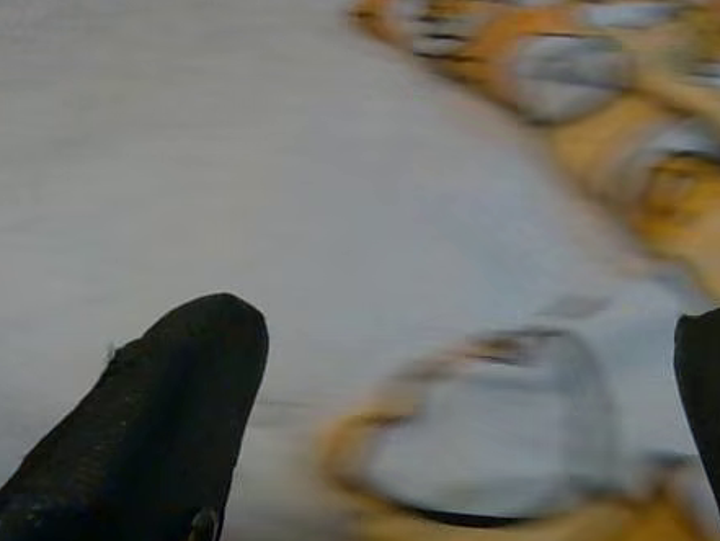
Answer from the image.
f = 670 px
- How far does the spot at pixel column 622, row 278 lie from the point of view of this shot, in millimeters?
- Roughly 338 mm.
- Please tell me the depth of the spot at pixel column 688, row 102 as seen from the camera. Measure in millimeters.
- Roughly 418 mm.
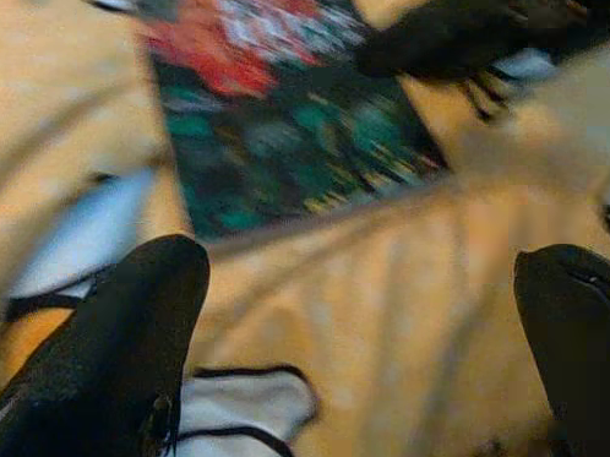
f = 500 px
- How far does the spot at pixel column 235, row 174 lie from the point of view of this shot, in millimeters?
- Roughly 252 mm.
- Please tell me the depth of the spot at pixel column 440, row 241 as seen from the camera. Measure in millimeters.
- Roughly 262 mm.
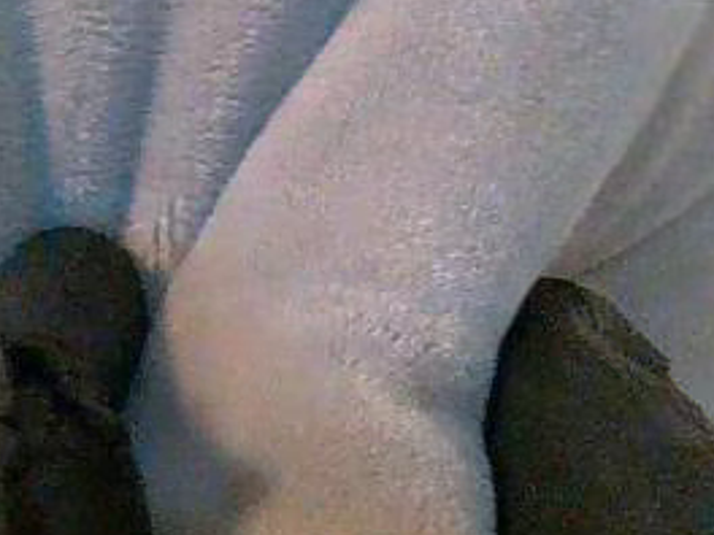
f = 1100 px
- How far does the spot at pixel column 352, row 120 lie from the point of view of this shot, in millimeters?
- Roughly 87 mm.
- Please tell me the depth of the spot at pixel column 298, row 476 as seen from the camera. Measure in millimeters.
- Roughly 76 mm.
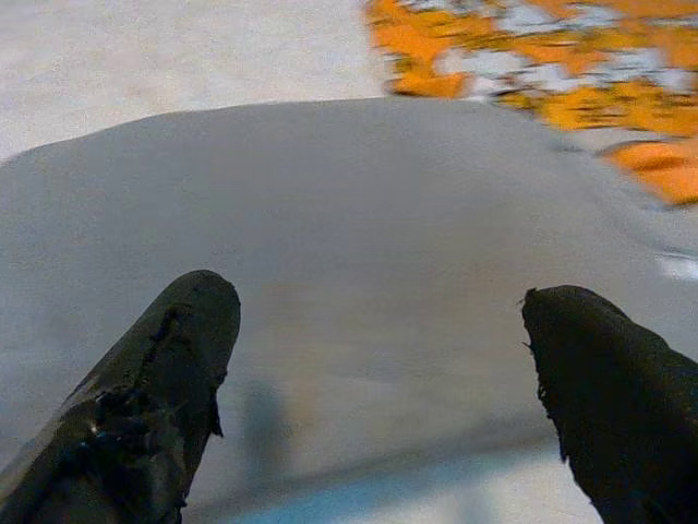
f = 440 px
- How far does the spot at pixel column 101, row 368 lie from the point of view of this shot, in millimeters?
- Roughly 66 mm.
- Please tell me the depth of the spot at pixel column 292, row 57 as seen from the camera. Measure in millimeters.
- Roughly 656 mm.
